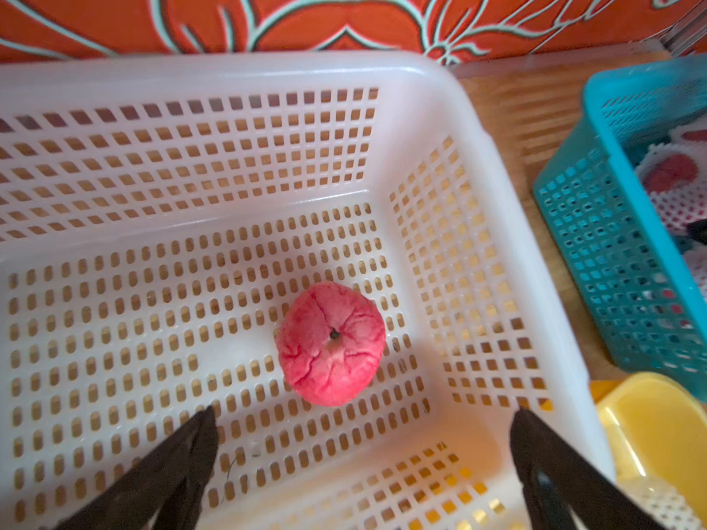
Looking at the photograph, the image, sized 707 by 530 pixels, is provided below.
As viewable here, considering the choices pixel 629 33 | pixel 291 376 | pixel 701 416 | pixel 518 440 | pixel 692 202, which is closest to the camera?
pixel 518 440

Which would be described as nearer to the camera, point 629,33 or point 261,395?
point 261,395

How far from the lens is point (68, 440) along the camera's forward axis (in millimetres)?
188

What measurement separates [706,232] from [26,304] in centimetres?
53.6

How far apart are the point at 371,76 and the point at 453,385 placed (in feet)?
0.679

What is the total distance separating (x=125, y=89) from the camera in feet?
0.480

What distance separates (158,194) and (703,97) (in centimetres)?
51.4

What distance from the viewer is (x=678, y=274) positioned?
0.626ft

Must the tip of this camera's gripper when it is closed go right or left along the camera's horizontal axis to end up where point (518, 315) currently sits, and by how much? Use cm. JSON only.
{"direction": "right", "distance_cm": 9.1}

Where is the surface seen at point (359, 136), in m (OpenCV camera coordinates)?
(0.005, -0.089, 0.216)

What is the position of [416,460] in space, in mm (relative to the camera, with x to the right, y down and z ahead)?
(43, 124, 203)

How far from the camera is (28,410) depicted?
18.9 cm

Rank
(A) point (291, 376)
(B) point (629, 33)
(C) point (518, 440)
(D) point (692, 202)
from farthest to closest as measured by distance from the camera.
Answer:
(B) point (629, 33)
(D) point (692, 202)
(A) point (291, 376)
(C) point (518, 440)

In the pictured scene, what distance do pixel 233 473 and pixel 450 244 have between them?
0.663 ft

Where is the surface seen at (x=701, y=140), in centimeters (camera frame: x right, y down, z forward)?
(34.6, -11.6, 27.8)

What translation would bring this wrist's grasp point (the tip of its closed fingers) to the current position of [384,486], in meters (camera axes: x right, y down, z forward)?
(0.016, 0.082, 0.093)

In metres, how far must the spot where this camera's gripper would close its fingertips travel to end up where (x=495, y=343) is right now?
0.122

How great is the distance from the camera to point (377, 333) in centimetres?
17.1

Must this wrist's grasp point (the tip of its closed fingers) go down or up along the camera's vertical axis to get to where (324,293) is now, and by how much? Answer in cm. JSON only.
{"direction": "up", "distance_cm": 3.2}

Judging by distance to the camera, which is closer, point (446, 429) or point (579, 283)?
point (446, 429)

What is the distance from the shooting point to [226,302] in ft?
0.746

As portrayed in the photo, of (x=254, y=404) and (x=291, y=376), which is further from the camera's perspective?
(x=254, y=404)

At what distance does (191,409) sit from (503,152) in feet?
1.177

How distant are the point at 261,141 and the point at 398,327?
0.164 metres

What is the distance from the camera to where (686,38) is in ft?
1.454

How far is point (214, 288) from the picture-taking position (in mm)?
227

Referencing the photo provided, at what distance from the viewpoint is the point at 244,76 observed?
15.9 centimetres
